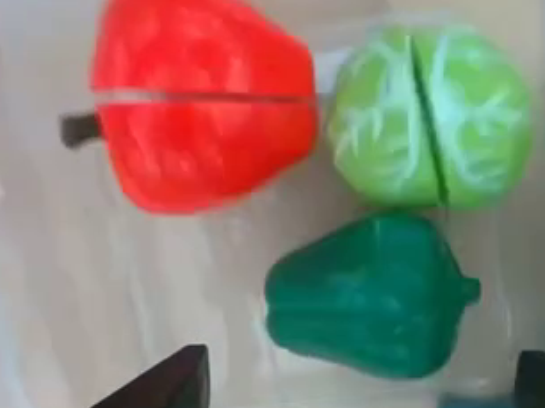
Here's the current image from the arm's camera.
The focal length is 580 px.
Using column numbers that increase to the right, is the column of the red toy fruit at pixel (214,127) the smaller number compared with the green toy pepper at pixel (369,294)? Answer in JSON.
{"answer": "yes"}
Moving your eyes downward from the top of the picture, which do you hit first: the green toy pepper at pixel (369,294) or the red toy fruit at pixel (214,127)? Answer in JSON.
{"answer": "the red toy fruit"}
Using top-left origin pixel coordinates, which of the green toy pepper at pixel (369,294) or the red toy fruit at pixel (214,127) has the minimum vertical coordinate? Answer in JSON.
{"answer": "the red toy fruit"}
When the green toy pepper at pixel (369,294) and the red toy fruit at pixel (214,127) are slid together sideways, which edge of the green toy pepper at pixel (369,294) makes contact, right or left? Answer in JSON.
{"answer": "left"}
